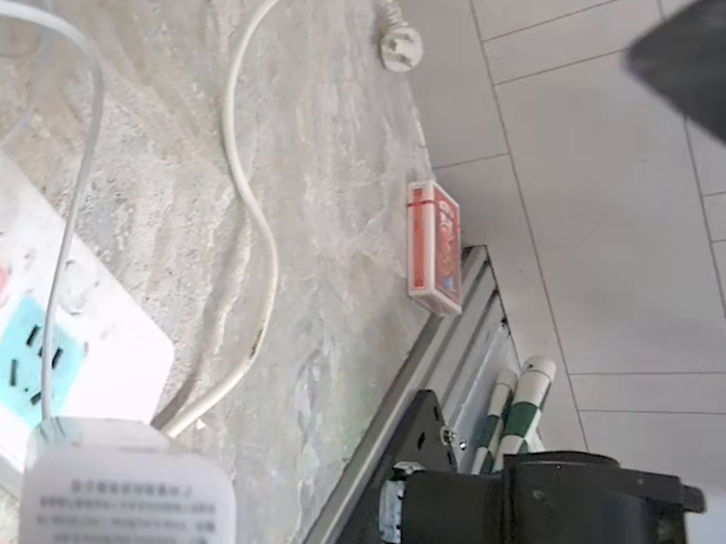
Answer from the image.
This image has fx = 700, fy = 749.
[INFO] 3D distance between pixel column 688, row 264 and pixel column 611, row 411: 163 millimetres
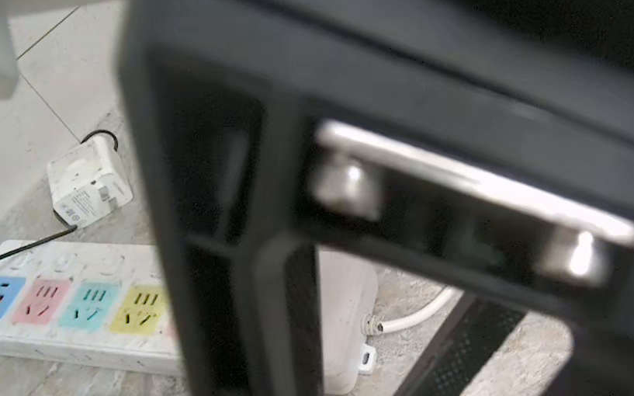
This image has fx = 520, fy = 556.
[INFO] 3D distance between pixel column 48, row 313 and pixel column 36, row 249: 67 millimetres
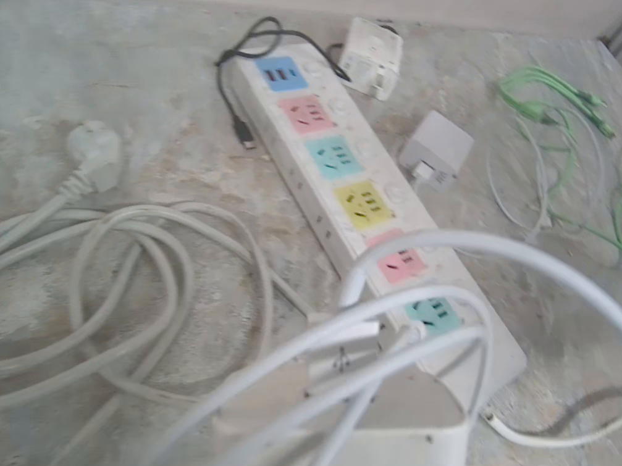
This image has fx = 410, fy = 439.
[INFO] 3D distance between pixel column 144, row 236 and pixel column 81, row 447: 115 millimetres
